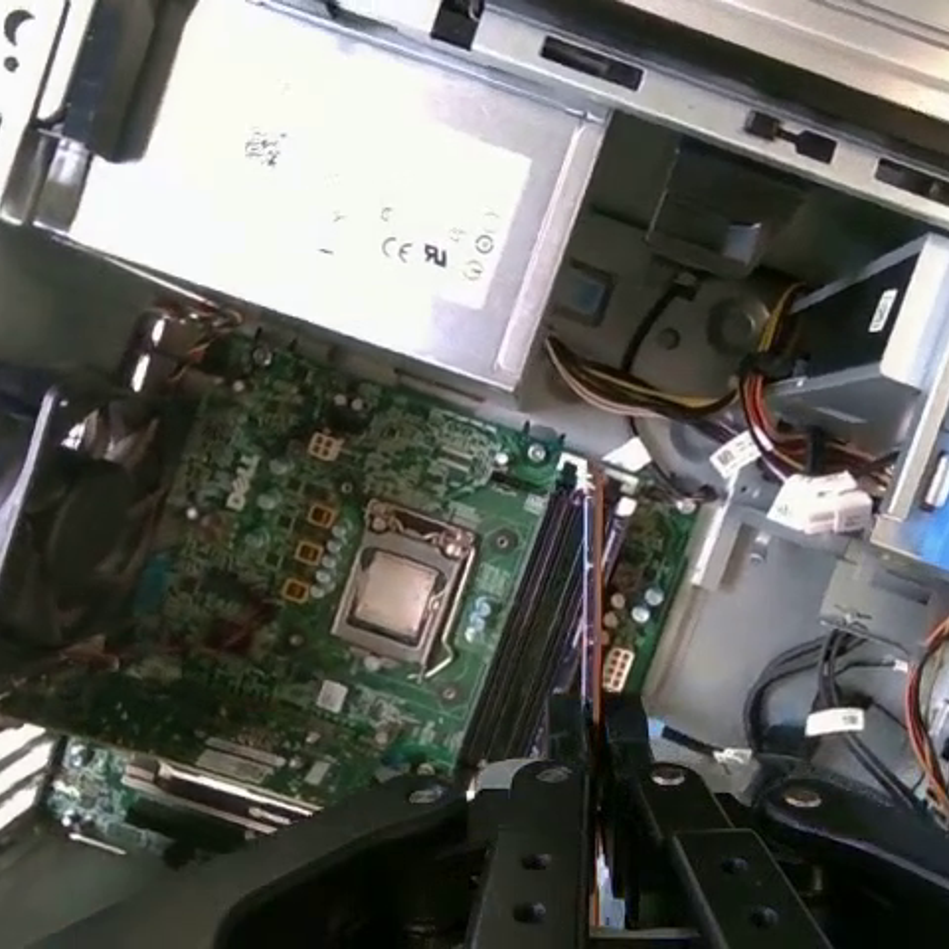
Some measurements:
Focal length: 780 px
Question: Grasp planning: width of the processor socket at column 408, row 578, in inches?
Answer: 2 in

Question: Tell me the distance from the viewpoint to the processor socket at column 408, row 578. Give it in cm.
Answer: 36 cm

